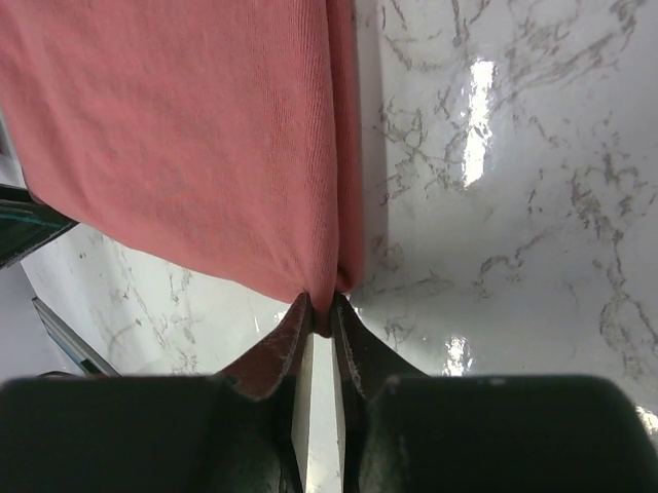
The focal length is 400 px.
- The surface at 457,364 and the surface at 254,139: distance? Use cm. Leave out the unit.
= 10.0
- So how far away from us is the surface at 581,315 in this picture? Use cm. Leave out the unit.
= 9.8
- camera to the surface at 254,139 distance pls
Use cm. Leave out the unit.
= 13.5
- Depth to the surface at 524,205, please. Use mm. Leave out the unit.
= 96
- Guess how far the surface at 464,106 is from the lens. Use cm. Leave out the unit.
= 9.6
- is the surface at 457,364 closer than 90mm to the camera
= No
